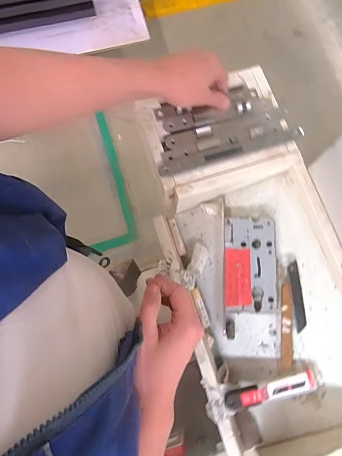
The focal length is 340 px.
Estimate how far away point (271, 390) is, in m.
0.46
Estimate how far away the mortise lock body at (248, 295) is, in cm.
50.5
